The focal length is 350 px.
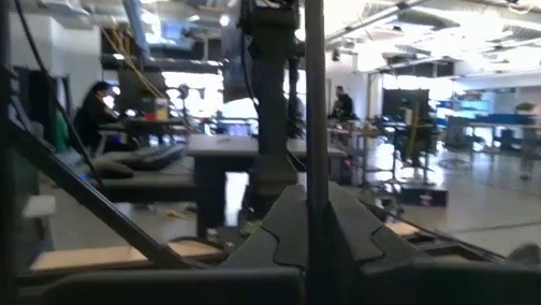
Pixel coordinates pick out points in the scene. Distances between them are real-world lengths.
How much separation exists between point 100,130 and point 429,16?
440.5 centimetres

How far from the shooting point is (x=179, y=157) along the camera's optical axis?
125.0 centimetres

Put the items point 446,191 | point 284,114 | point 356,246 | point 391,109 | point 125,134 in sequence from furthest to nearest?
point 391,109
point 446,191
point 125,134
point 284,114
point 356,246

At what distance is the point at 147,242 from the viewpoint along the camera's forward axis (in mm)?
479

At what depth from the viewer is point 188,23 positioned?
4635 mm

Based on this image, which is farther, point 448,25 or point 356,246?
point 448,25

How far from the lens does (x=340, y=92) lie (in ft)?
15.783

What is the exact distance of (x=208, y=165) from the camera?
3.058 feet

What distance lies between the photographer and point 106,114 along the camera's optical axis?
3535 mm

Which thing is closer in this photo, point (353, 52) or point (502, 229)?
point (502, 229)

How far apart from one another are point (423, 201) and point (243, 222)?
3855mm

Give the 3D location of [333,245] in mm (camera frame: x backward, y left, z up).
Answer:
(-77, -14, -20)

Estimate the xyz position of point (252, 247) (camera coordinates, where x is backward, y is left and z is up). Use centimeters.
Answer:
(-6.6, 0.3, -1.8)

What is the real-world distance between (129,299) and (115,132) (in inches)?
148.84

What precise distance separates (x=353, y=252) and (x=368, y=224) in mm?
12

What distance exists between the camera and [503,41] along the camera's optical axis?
4.844m

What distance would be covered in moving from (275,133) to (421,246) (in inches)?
13.76

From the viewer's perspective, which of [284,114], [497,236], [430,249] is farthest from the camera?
[497,236]

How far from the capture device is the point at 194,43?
4744 mm

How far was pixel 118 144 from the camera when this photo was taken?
11.600 ft

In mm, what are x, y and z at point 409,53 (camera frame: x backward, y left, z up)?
(-4921, -2003, 1431)

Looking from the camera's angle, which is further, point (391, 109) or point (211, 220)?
point (391, 109)

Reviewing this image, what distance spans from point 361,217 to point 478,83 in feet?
19.101
